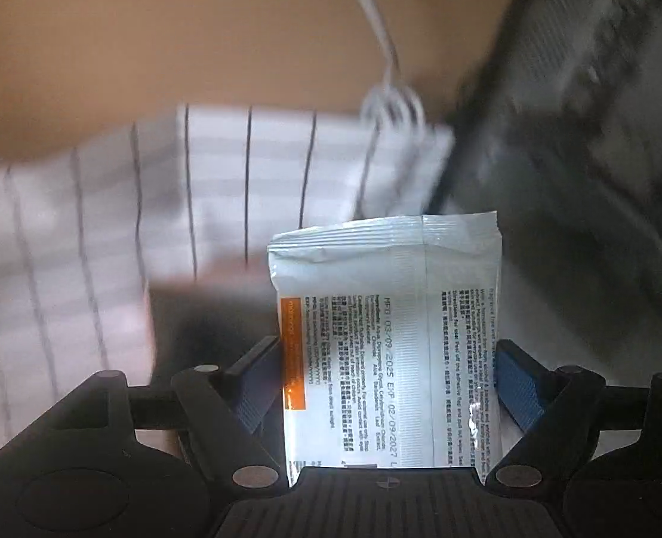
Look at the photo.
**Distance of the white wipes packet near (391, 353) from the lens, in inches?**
5.2 in

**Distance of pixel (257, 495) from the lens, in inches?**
2.5 in

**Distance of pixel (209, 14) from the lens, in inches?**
10.1 in

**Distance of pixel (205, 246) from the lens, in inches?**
14.7 in

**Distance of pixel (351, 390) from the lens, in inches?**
5.2 in

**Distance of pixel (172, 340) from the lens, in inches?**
11.1 in

